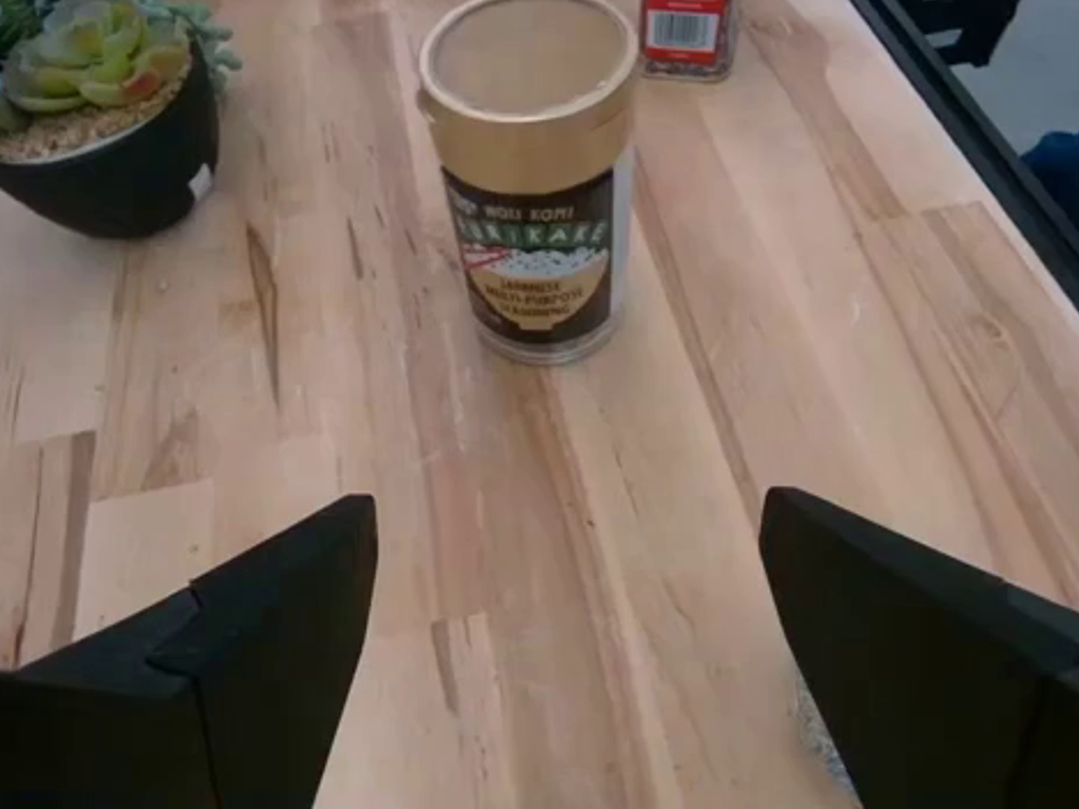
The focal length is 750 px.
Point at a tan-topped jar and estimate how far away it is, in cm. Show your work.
Location: (529, 51)
Endpoints: (446, 176), (630, 176)
Apparent size = 630 - 446 = 184 px
Actual size ≈ 5.3 cm
Depth = focal length × actual size / apparent size = 750 × 5.3 / 184 = 21.6 cm
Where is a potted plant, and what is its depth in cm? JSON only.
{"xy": [68, 93], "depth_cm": 27.1}
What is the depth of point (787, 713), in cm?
21.0
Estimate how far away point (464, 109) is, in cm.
18.6
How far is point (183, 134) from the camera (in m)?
0.298
